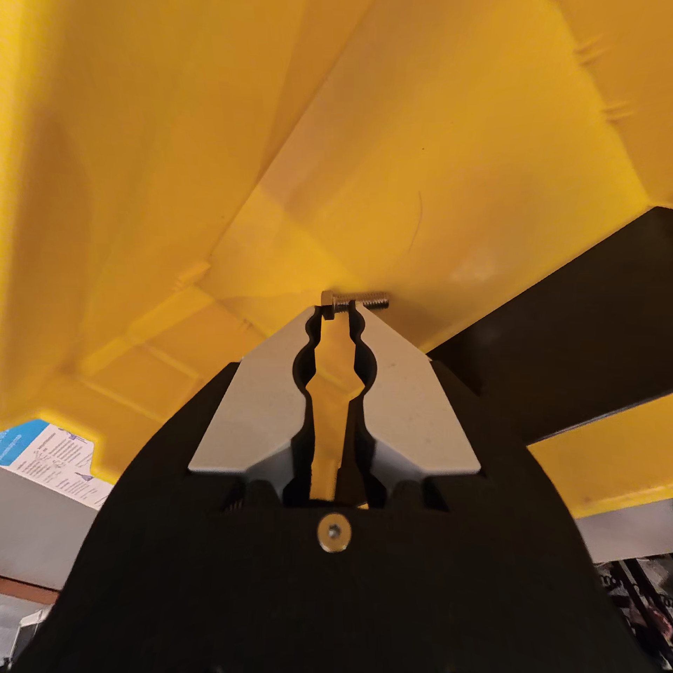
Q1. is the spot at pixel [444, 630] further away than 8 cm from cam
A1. nope

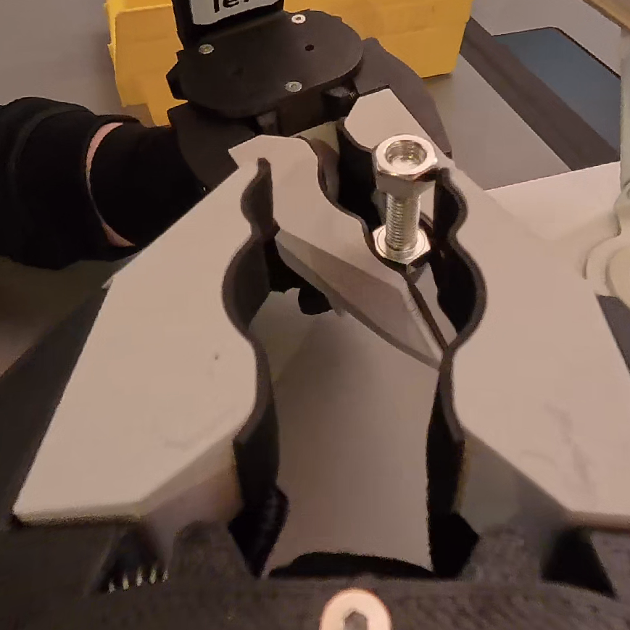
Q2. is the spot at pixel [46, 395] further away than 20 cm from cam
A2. nope

